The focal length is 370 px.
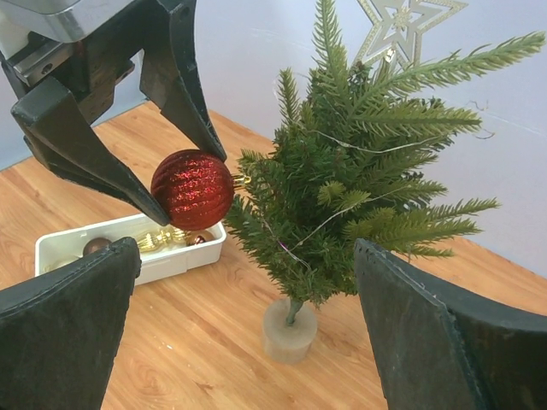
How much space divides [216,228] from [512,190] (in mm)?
489

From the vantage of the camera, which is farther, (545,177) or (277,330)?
(545,177)

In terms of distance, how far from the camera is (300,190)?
0.946 feet

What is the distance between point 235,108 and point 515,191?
59.9 cm

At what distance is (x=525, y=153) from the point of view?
57.0 centimetres

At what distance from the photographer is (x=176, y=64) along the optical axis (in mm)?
198

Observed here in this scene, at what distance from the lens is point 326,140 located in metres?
0.280

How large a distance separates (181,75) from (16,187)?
0.646 metres

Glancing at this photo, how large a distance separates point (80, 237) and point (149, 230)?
0.105m

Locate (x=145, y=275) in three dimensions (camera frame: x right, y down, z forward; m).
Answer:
(-0.194, 0.107, 0.549)

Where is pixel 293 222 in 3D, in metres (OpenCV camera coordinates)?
(0.016, 0.014, 0.295)

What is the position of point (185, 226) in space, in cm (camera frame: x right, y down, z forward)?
(-5.9, 1.5, 24.5)

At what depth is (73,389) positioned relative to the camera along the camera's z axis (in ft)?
0.316

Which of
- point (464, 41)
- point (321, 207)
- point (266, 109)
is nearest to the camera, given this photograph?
point (321, 207)

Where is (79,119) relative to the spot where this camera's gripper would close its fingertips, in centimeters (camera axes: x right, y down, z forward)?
(-7.6, -5.6, 1.1)

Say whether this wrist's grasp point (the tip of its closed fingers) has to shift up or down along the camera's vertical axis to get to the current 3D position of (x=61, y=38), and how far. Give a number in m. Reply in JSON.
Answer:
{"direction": "up", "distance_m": 0.069}

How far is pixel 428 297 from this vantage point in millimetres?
86

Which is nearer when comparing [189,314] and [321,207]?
[321,207]

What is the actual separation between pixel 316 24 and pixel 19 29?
166mm

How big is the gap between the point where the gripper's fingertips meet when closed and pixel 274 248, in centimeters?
13.0

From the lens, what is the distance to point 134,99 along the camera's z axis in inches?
38.70

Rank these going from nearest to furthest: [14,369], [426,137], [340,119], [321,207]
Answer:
[14,369] → [426,137] → [340,119] → [321,207]

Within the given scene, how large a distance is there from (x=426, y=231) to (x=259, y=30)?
0.605 metres

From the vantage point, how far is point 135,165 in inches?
29.82

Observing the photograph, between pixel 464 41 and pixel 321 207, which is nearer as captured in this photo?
pixel 321 207

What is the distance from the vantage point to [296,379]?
0.489 meters

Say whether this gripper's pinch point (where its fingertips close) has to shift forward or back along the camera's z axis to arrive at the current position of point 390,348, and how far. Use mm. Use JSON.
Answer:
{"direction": "back", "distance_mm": 38}
